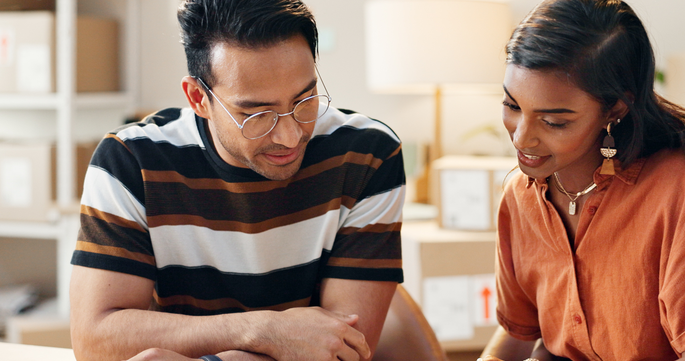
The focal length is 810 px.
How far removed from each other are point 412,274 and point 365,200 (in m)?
1.36

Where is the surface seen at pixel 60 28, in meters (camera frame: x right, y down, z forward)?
(-1.09, -0.58, 3.17)

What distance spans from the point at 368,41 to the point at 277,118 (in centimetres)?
173

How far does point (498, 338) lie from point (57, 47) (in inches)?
93.9

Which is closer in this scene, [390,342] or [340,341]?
[340,341]

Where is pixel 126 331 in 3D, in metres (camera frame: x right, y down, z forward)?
(-0.31, 0.22, 1.19)

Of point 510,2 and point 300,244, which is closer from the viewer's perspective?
point 300,244

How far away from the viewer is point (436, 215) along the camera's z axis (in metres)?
2.85

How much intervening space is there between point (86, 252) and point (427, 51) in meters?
1.76

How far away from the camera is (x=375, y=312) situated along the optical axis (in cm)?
129

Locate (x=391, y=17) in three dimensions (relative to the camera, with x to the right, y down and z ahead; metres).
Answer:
(0.17, -0.57, 2.82)

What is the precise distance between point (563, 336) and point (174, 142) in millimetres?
715

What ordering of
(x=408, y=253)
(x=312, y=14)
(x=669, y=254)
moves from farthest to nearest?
1. (x=408, y=253)
2. (x=312, y=14)
3. (x=669, y=254)

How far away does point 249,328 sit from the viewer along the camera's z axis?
1.17 metres

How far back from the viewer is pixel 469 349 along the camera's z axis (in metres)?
2.72

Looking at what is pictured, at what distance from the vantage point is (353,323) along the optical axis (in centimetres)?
123

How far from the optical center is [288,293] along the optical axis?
1.39 meters

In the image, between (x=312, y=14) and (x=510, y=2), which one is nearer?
(x=312, y=14)

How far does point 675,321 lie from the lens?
3.56ft

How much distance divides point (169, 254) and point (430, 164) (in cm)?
196

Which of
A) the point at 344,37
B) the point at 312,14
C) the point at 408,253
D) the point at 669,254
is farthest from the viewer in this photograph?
the point at 344,37

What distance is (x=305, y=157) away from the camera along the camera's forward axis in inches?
55.1

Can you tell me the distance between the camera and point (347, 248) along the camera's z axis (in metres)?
1.34
